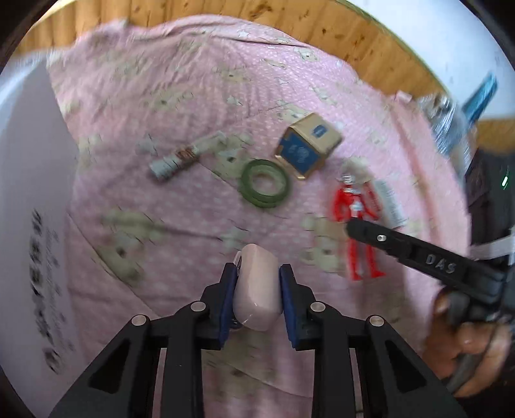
**Question:** Grasp planning: width of the green tape roll at 258,167 in inches? Round it. Number only.
**Answer:** 2

